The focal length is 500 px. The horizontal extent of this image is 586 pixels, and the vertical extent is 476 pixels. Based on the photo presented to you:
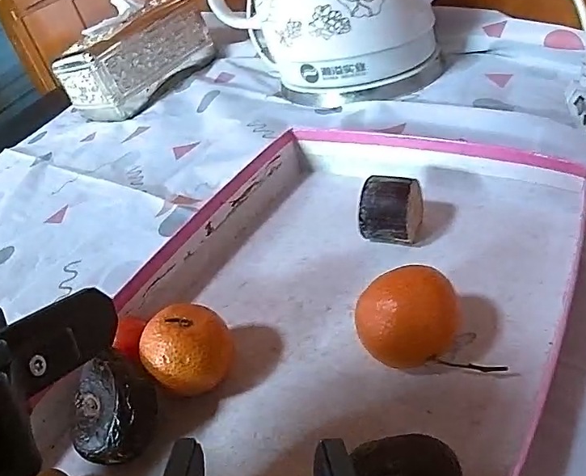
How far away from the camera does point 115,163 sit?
1.475 ft

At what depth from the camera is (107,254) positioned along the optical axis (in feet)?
1.07

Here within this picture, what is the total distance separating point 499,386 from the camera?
0.17 m

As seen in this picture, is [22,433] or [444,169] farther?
[444,169]

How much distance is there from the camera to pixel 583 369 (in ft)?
0.56

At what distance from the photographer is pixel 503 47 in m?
0.41

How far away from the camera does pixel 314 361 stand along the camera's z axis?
8.11 inches

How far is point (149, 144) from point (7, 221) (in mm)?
159

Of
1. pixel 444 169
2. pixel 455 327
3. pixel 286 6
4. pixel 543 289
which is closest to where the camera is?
pixel 455 327

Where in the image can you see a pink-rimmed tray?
[567, 272]

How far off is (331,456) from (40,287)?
0.937 feet

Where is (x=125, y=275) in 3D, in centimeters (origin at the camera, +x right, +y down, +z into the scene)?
(-10.5, 2.2, 30.2)

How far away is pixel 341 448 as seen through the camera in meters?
0.11

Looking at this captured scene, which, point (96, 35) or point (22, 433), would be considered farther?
point (96, 35)

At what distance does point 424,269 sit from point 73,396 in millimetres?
166

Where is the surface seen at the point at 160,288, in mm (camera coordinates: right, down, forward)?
(-68, 25, 249)

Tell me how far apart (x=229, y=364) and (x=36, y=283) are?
201 millimetres

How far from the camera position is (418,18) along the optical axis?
373 millimetres
